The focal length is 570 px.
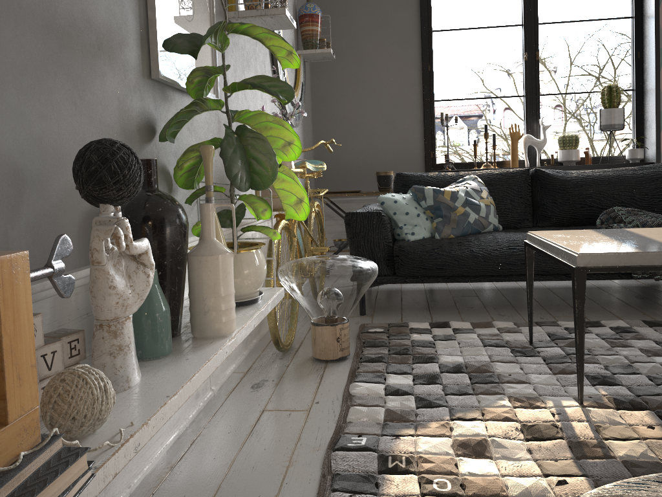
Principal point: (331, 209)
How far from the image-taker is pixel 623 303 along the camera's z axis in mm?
3237

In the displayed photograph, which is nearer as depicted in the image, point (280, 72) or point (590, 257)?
point (590, 257)

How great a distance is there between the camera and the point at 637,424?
1.69 m

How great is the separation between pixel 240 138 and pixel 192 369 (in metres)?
0.80

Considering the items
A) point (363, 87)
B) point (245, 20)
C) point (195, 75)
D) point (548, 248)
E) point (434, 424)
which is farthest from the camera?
point (363, 87)

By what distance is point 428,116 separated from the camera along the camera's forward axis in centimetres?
490

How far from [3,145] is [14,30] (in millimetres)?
232

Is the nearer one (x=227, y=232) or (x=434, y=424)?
(x=434, y=424)

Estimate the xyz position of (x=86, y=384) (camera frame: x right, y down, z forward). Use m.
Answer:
(-0.37, 0.27, 0.88)

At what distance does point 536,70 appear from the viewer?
4774mm

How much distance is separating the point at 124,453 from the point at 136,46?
115cm

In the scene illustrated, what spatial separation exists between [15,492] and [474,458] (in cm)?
121

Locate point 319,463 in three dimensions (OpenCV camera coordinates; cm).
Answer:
(-3, 69, 156)

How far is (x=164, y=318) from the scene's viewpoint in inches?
50.4

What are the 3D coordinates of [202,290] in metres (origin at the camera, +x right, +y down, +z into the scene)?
(-0.32, 0.20, 1.40)

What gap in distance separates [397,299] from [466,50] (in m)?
33.5

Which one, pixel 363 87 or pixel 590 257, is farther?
pixel 363 87

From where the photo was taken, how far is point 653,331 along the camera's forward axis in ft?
8.56

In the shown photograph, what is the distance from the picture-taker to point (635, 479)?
80cm

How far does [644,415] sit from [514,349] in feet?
2.31

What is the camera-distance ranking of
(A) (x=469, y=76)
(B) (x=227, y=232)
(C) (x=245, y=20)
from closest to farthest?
(B) (x=227, y=232)
(C) (x=245, y=20)
(A) (x=469, y=76)

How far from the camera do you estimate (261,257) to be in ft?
5.90

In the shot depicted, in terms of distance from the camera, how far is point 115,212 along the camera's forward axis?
113cm
